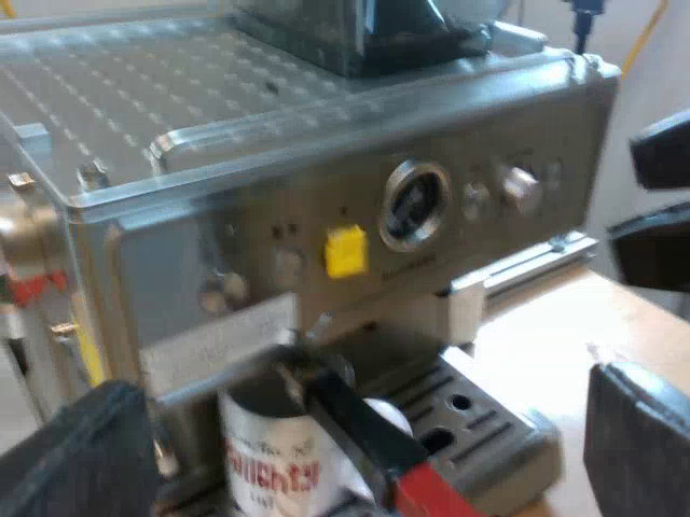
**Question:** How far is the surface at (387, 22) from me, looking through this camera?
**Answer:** 332 mm

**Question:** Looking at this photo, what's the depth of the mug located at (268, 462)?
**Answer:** 389 mm

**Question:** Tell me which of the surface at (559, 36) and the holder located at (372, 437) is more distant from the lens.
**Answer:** the surface at (559, 36)

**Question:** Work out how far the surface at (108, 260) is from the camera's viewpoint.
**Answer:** 221 mm

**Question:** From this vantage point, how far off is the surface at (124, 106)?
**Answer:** 287 mm

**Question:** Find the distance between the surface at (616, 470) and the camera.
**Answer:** 107 mm

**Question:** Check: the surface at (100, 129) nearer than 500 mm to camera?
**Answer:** yes

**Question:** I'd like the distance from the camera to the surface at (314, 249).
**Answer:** 281 mm

